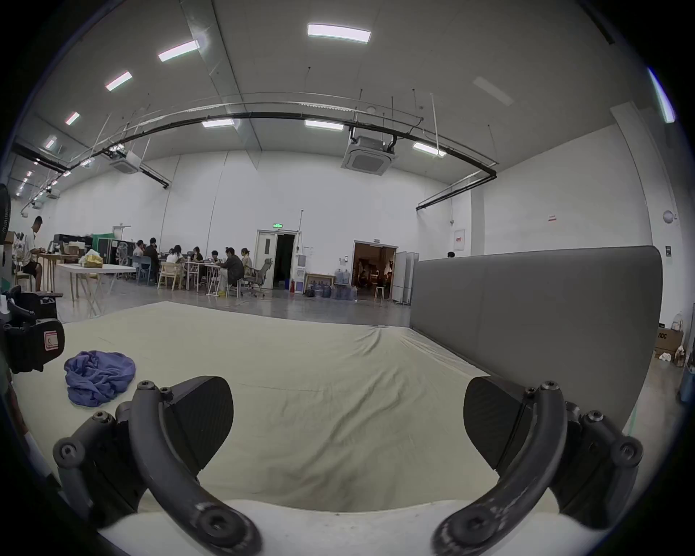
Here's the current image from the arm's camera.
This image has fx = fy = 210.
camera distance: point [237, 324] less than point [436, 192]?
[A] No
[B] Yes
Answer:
[B]
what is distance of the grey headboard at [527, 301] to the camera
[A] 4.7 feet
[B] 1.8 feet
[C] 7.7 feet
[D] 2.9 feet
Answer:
[B]
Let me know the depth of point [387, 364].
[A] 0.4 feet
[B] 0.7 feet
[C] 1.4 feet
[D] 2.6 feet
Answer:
[D]
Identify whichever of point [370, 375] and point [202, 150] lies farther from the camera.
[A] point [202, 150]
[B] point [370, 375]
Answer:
[A]
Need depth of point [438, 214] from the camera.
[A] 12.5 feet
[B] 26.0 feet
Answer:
[B]
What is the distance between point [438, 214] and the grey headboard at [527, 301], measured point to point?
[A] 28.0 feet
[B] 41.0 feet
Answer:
[A]
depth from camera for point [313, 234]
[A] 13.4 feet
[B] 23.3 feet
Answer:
[B]
